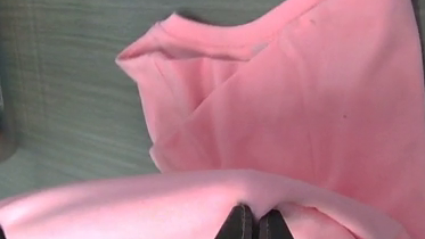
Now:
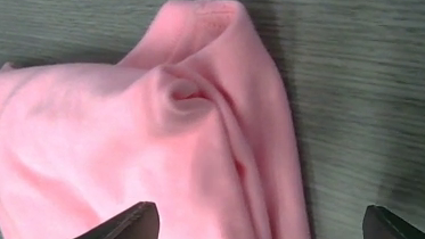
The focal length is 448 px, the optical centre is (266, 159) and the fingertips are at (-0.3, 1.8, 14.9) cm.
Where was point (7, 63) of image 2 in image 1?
[173, 12]
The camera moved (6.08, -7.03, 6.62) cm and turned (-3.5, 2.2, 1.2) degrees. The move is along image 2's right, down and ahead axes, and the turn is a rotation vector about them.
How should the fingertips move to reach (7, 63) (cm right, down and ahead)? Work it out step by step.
In image 1: (173, 12)
Lens distortion: small
With the camera's turn undone = (173, 12) rotated by (3.5, -2.2, -1.2) degrees = (149, -18)
Parallax in x = 149 − 7 = 142 px
Pixels from centre = 149 − 266 = -117 px
Depth = (focal length × move right − pixels from centre × move ahead) ÷ parallax = (448 × 6.08 − (-117) × 6.62) ÷ 142 = (2723.84 − (-774.54)) ÷ 142 = 3498.38 ÷ 142 = 24.6 cm
Right of the camera ≈ -14.4 cm
Down from the camera ≈ -5.4 cm
From the fingertips = (right, down, depth) − fingertips = (-14.4, -5.4, 24.6) − (-0.3, 1.8, 14.9) = (-14.1, -7.2, 9.7) cm
Would the fingertips close on that exact spot? no
